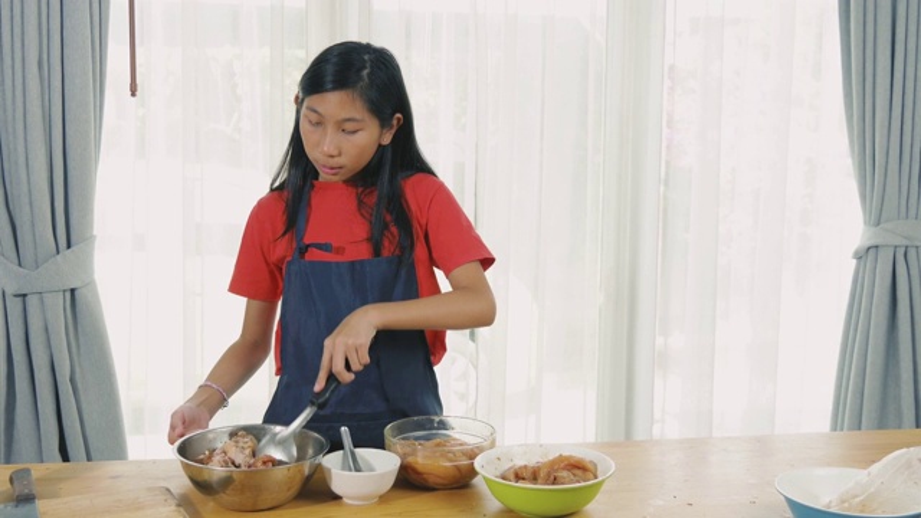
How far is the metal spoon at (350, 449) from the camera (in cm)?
154.5
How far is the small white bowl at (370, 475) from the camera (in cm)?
150.7
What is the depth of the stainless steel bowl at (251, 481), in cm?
145.0
